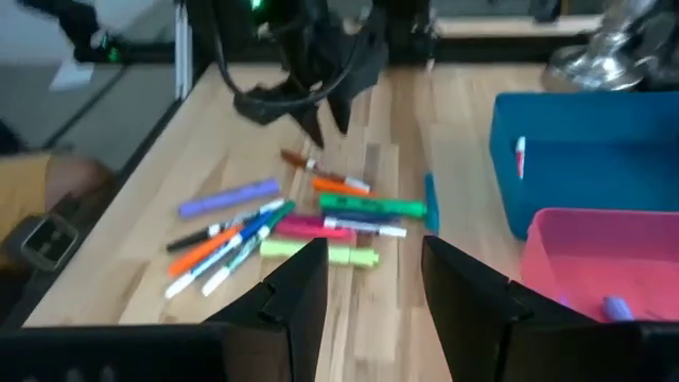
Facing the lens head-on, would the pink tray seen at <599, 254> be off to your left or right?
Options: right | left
left
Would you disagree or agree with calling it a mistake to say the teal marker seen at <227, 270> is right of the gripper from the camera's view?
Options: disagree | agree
agree
